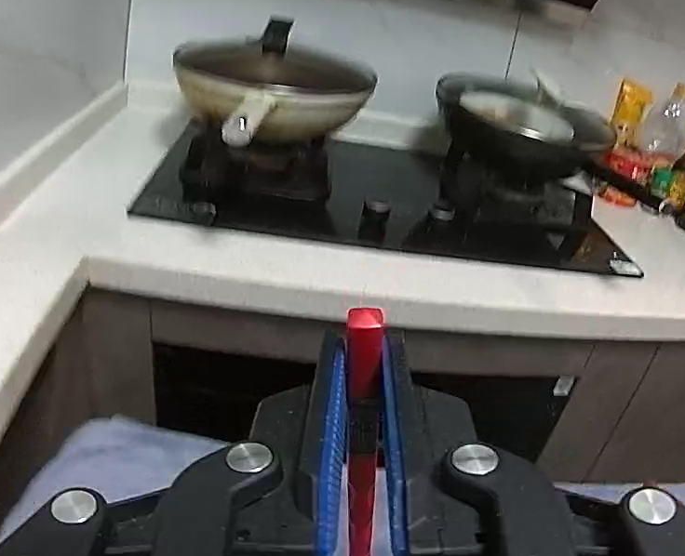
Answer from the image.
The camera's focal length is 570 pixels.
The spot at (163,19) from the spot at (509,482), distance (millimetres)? 1149
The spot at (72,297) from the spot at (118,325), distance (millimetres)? 102
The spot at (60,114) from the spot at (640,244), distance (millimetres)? 998
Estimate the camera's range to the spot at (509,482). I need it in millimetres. 73
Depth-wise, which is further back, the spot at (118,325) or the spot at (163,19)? spot at (163,19)
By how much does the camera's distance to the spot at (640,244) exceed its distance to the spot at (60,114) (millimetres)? 140
